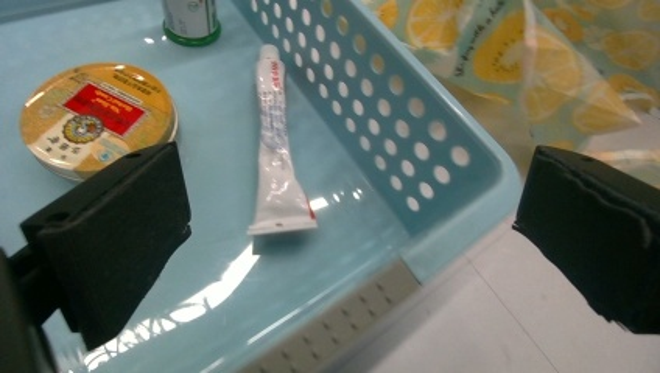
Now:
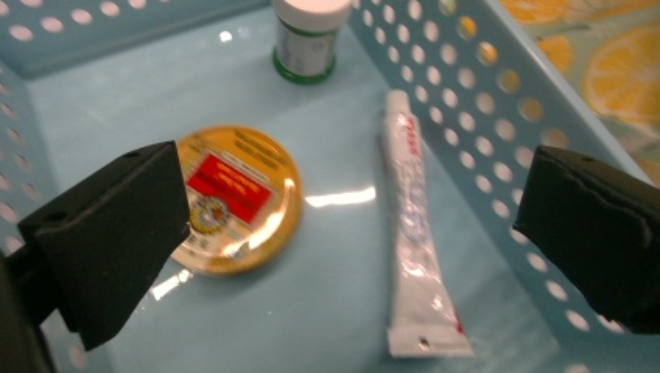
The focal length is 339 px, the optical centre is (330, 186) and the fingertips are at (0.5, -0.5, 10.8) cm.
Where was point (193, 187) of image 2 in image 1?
[71, 108]
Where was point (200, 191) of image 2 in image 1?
[77, 112]
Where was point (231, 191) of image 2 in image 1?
[106, 111]
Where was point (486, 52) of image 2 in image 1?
out of view
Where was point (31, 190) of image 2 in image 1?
out of view
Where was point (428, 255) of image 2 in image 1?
[284, 158]
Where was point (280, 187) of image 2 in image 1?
[154, 108]
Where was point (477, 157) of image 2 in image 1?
[330, 88]
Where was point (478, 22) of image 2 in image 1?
out of view
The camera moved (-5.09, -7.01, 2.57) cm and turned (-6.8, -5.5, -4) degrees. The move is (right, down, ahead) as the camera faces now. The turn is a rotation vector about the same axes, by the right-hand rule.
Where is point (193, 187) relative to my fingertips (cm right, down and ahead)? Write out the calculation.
Same point in image 1: (71, 108)
Lens distortion: small
Corrected for the turn = (71, 108) rotated by (6.8, 5.5, 4) degrees = (118, 54)
Parallax in y = 54 - 187 = -133 px
Pixels from centre = 54 - 186 = -132 px
Depth = (focal length * move down - pixels from centre * move ahead) / parallax = (339 * (-7.01) - (-132) * 2.57) / (-133) = (-2376.39 - (-339.24)) / (-133) = -2037.15 / (-133) = 15.3 cm
Right of the camera = (x - centre x) * depth / focal length = (193 - 330) * 15.3 / 339 = -6.2 cm
Down from the camera = (y - centre y) * depth / focal length = (187 - 186) * 15.3 / 339 = 0.0 cm
From the fingertips = (right, down, depth) - fingertips = (-6.2, 0.0, 15.3) - (0.5, -0.5, 10.8) = (-6.7, 0.5, 4.5) cm
Between the fingers? no
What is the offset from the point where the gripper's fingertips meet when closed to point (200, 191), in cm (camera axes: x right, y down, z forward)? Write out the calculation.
Same point in image 1: (77, 112)
Lens distortion: small
Corrected for the turn = (77, 112) rotated by (6.8, 5.5, 4) degrees = (124, 59)
Parallax in y = 59 - 191 = -132 px
Pixels from centre = 59 - 186 = -127 px
Depth = (focal length * move down - pixels from centre * move ahead) / parallax = (339 * (-7.01) - (-127) * 2.57) / (-132) = (-2376.39 - (-326.39)) / (-132) = -2050 / (-132) = 15.5 cm
Right of the camera = (x - centre x) * depth / focal length = (200 - 330) * 15.5 / 339 = -5.9 cm
Down from the camera = (y - centre y) * depth / focal length = (191 - 186) * 15.5 / 339 = 0.2 cm
From the fingertips = (right, down, depth) - fingertips = (-5.9, 0.2, 15.5) - (0.5, -0.5, 10.8) = (-6.4, 0.7, 4.7) cm
Between the fingers? no
